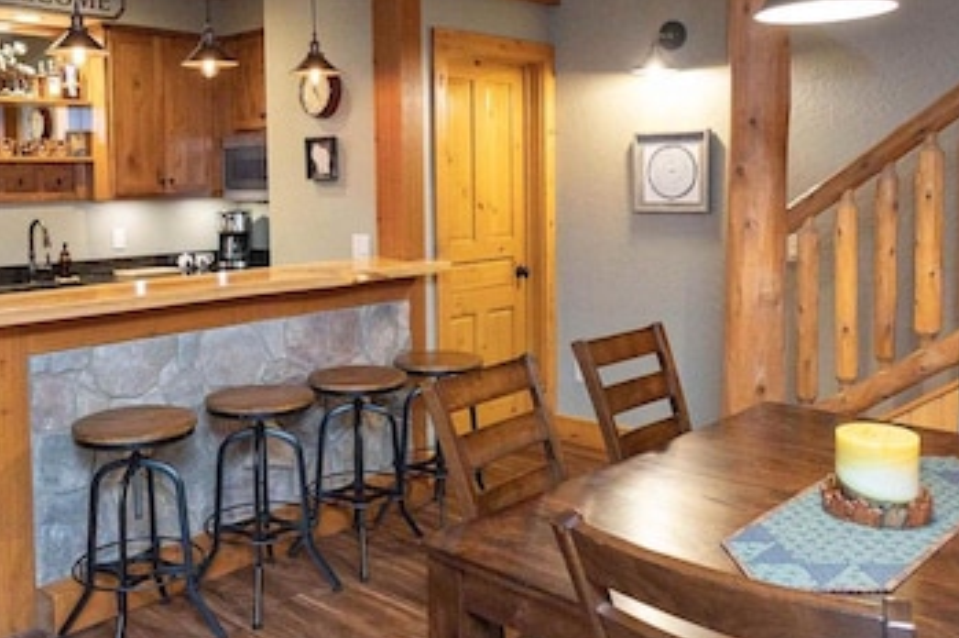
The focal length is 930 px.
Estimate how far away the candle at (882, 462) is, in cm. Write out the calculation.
Edges: (834, 462), (920, 462)
Physical size ≈ 16.1 cm
Apparent size = 920 − 834 = 86 px
Depth = focal length × physical size ÷ apparent size = 930 × 16.1 ÷ 86 = 174.1 cm
